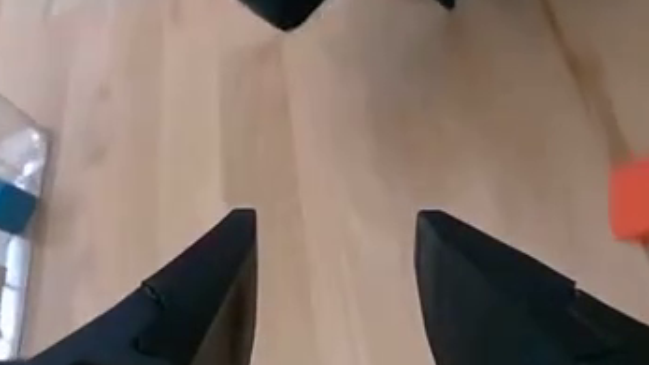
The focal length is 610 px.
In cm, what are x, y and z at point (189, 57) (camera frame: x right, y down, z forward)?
(-9.2, -8.5, 40.1)

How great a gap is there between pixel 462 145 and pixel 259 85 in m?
0.135

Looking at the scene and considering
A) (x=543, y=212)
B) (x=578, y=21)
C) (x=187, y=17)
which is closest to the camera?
(x=543, y=212)

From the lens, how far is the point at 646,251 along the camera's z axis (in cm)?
23.5

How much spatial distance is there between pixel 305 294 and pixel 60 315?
0.168 meters

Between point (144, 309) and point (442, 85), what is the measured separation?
256 millimetres

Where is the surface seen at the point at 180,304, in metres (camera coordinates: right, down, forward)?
(-0.017, 0.014, 0.069)

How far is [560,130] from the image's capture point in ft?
0.877

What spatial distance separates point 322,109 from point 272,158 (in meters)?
0.039

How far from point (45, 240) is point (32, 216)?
0.028 m

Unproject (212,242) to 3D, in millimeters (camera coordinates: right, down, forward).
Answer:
(-17, 9, 89)

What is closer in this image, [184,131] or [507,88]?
[507,88]

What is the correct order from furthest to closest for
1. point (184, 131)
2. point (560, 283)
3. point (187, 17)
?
point (187, 17) → point (184, 131) → point (560, 283)

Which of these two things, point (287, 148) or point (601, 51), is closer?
point (601, 51)

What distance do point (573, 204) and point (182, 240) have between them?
0.202 meters

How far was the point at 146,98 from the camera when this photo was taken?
0.405 metres

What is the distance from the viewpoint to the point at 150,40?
1.407ft

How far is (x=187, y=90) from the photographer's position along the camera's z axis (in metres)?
0.388

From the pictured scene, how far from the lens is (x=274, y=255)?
1.014ft

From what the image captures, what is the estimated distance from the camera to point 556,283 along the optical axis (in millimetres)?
79

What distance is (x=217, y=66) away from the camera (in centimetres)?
38.4

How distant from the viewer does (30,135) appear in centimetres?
42.7

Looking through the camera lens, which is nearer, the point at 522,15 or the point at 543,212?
the point at 543,212
